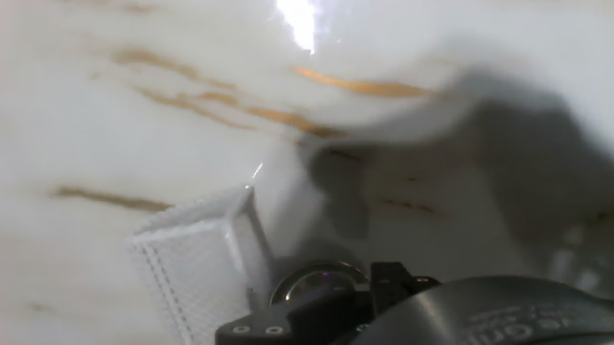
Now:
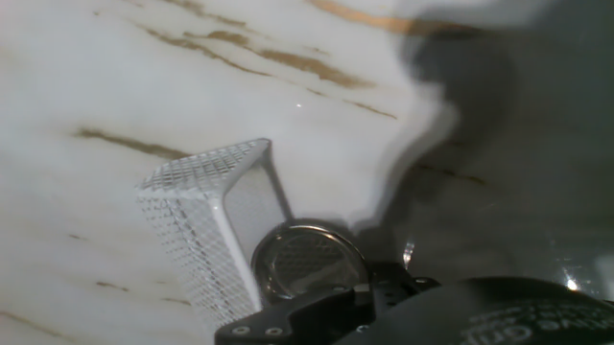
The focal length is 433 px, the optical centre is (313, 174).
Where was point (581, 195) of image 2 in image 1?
[513, 219]
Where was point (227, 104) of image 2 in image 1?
[215, 156]
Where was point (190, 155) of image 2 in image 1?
[175, 205]
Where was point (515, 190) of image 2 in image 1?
[463, 218]
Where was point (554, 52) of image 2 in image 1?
[479, 106]
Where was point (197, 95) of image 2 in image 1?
[186, 149]
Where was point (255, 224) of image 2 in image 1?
[237, 270]
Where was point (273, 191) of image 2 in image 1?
[256, 235]
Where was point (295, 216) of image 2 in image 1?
[276, 258]
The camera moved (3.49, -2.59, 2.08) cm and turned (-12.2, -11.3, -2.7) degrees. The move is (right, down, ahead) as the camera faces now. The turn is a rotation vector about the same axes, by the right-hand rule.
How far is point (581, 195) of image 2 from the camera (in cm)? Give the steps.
Match in image 1: (513, 219)
Lens distortion: small
Without the rotation = (513, 219) rotated by (12.2, 11.3, 2.7) degrees = (628, 139)
Shift in y = 139 - 195 = -56 px
Pixels from centre = 139 - 174 = -35 px
Depth = (focal length * move down - pixels from centre * move ahead) / shift = (433 * (-2.59) - (-35) * 2.08) / (-56) = (-1121.47 - (-72.8)) / (-56) = -1048.67 / (-56) = 18.7 cm
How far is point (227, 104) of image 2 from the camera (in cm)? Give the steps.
Match in image 1: (215, 156)
Lens distortion: small
Without the rotation = (215, 156) rotated by (12.2, 11.3, 2.7) degrees = (304, 60)
Shift in x = 304 - 227 = 77 px
Pixels from centre = 304 - 313 = -9 px
Depth = (focal length * move right - pixels from centre * move ahead) / shift = (433 * 3.49 - (-9) * 2.08) / 77 = (1511.17 - (-18.72)) / 77 = 1529.89 / 77 = 19.9 cm
